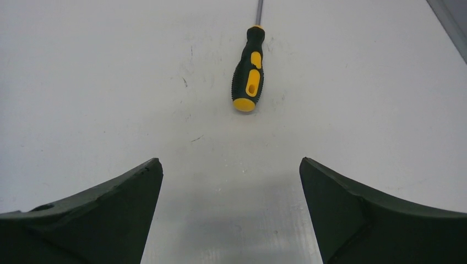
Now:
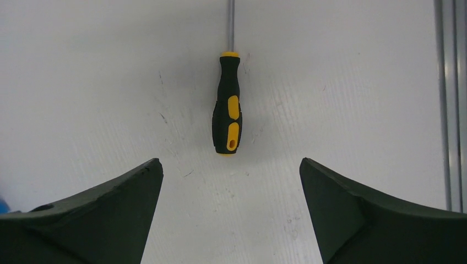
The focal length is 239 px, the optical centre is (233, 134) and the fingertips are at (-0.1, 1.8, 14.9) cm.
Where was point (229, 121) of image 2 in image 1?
[250, 67]
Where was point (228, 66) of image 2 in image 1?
[254, 34]
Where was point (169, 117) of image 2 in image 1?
[190, 82]
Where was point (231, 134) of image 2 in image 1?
[251, 78]
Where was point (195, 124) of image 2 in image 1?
[215, 88]
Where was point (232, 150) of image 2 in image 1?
[252, 96]
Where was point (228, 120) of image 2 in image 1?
[249, 67]
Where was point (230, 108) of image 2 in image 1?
[253, 58]
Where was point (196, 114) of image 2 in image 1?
[217, 80]
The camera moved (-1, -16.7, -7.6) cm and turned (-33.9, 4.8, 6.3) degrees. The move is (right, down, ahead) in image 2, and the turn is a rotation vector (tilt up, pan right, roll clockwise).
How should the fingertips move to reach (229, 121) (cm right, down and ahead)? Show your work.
Match in image 1: (250, 67)
Lens distortion: small
Corrected for the turn = (250, 67) rotated by (33.9, -4.8, -6.3) degrees = (211, -147)
Parallax in y = -147 − 121 = -268 px
Pixels from centre = -147 − 134 = -281 px
Depth = (focal length × move down − pixels from centre × move ahead) ÷ parallax = (239 × (-16.7) − (-281) × (-7.6)) ÷ (-268) = (-3991.3 − 2135.6) ÷ (-268) = -6126.9 ÷ (-268) = 22.9 cm
Right of the camera = (x − centre x) × depth ÷ focal length = (229 − 233) × 22.9 ÷ 239 = -0.4 cm
Down from the camera = (y − centre y) × depth ÷ focal length = (121 − 134) × 22.9 ÷ 239 = -1.2 cm
From the fingertips = (right, down, depth) − fingertips = (-0.4, -1.2, 22.9) − (-0.1, 1.8, 14.9) = (-0.3, -3.0, 8.0) cm
Between the fingers? no
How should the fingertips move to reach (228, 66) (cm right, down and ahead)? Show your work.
Match in image 1: (254, 34)
Lens distortion: small
Corrected for the turn = (254, 34) rotated by (33.9, -4.8, -6.3) degrees = (210, -230)
Parallax in y = -230 − 66 = -296 px
Pixels from centre = -230 − 134 = -364 px
Depth = (focal length × move down − pixels from centre × move ahead) ÷ parallax = (239 × (-16.7) − (-364) × (-7.6)) ÷ (-296) = (-3991.3 − 2766.4) ÷ (-296) = -6757.7 ÷ (-296) = 22.8 cm
Right of the camera = (x − centre x) × depth ÷ focal length = (228 − 233) × 22.8 ÷ 239 = -0.5 cm
Down from the camera = (y − centre y) × depth ÷ focal length = (66 − 134) × 22.8 ÷ 239 = -6.5 cm
From the fingertips = (right, down, depth) − fingertips = (-0.5, -6.5, 22.8) − (-0.1, 1.8, 14.9) = (-0.4, -8.3, 7.9) cm
Between the fingers? no
